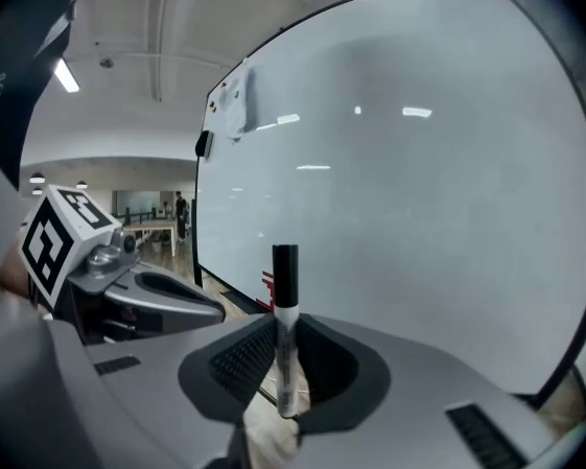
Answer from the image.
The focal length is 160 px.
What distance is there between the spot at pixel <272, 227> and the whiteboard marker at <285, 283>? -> Best guess: 27.2 centimetres.
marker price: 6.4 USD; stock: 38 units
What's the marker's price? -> 6.4 USD
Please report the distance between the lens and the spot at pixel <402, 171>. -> It's about 20.0 centimetres away.
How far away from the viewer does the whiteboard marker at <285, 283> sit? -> Somewhere near 10.2 centimetres.
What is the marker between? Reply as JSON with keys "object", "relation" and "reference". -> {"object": "marker", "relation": "between", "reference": "gripper fingers"}
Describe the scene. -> A gripper with black fingertips holds a marker with a black cap upright in front of a large whiteboard. On the left is another grey device with a white cube carrying black-and-white patterns. Behind it is an indoor room with ceiling lights, a table and a person in the distance.
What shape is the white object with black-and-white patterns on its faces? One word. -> Cube
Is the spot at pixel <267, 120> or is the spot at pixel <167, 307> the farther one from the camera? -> It's the spot at pixel <267, 120>.
